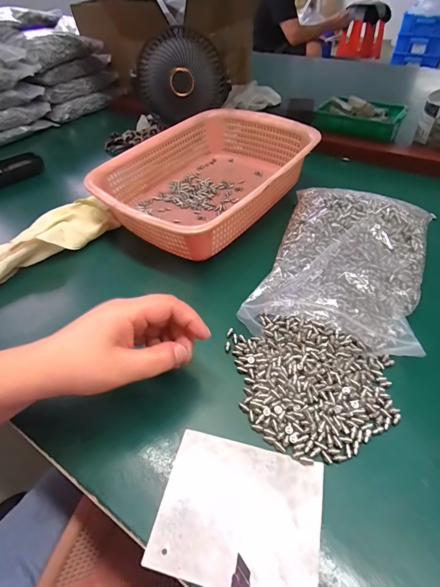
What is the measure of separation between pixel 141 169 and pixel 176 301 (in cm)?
32.2

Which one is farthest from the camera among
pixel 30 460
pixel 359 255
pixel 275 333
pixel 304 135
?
pixel 30 460

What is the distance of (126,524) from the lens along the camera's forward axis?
0.23 m

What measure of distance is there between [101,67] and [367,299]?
0.86 m

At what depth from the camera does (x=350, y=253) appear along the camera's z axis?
1.191 ft

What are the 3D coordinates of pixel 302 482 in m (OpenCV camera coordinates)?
(0.060, 0.138, 0.240)

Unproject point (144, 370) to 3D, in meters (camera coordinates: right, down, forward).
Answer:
(-0.055, 0.057, 0.241)

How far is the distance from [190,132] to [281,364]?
1.380 feet

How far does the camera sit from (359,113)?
60.8cm

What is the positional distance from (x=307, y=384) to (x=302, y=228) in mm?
185

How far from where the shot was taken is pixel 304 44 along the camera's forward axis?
2065 millimetres

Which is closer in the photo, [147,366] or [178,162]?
[147,366]

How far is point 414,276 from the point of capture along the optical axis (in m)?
0.34

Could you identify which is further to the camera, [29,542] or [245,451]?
[29,542]

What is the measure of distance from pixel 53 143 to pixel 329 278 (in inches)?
28.34

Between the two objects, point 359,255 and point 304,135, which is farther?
point 304,135

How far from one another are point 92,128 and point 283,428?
0.83m

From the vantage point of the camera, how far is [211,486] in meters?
0.24

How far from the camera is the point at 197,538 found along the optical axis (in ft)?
0.72

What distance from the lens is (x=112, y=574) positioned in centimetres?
37.2

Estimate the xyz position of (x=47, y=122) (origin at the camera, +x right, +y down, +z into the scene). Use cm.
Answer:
(-39.7, -39.2, 75.5)

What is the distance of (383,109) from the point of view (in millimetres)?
608

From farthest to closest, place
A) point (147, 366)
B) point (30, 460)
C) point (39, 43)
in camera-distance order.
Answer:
point (39, 43), point (30, 460), point (147, 366)
